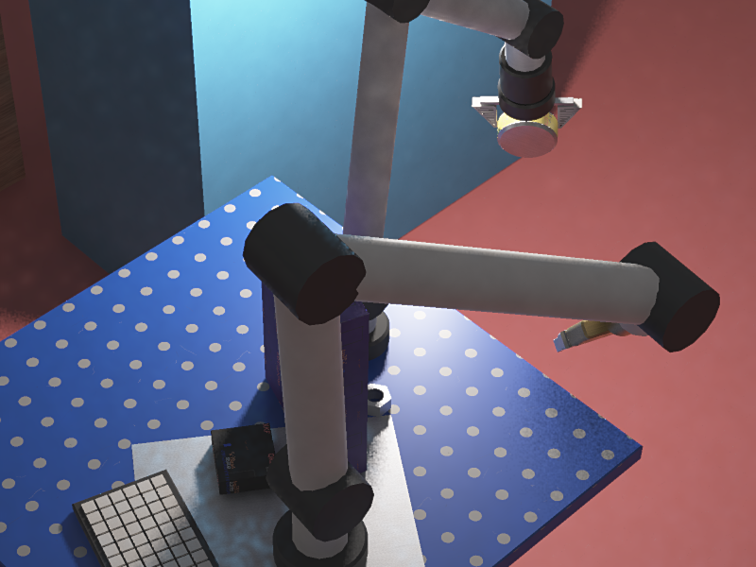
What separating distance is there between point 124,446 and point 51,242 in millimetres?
1295

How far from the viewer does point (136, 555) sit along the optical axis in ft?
7.640

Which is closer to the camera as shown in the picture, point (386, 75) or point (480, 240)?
point (386, 75)

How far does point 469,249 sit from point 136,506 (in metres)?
0.613

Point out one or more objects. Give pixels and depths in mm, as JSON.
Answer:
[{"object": "can", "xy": [527, 135], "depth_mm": 2632}, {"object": "nut", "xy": [380, 395], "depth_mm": 2532}]

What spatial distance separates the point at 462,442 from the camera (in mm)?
2488

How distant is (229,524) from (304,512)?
19.9cm

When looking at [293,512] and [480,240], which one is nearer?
[293,512]

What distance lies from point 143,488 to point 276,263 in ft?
1.880

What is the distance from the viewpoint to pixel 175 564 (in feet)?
7.609

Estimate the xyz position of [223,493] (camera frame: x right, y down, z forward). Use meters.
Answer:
(-0.199, 0.271, 2.418)

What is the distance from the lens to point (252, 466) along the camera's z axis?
2418 millimetres

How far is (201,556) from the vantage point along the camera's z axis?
2329mm

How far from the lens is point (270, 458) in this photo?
2.428m

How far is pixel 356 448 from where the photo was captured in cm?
240.8

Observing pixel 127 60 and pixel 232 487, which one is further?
pixel 127 60

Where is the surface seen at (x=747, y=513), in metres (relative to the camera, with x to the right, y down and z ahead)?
(0.640, 0.398, 3.246)

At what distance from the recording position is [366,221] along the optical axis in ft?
7.984
